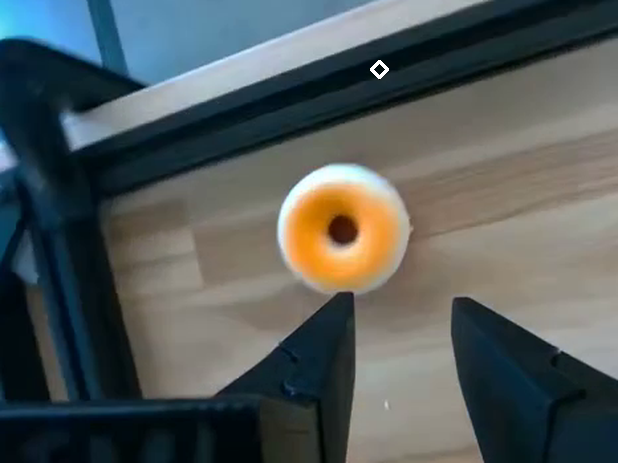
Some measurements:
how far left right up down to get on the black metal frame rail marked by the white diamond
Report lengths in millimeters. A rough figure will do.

Jog 6 millimetres left and 61 millimetres up.

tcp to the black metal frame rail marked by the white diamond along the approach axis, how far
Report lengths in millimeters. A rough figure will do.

I'd say 115 millimetres.

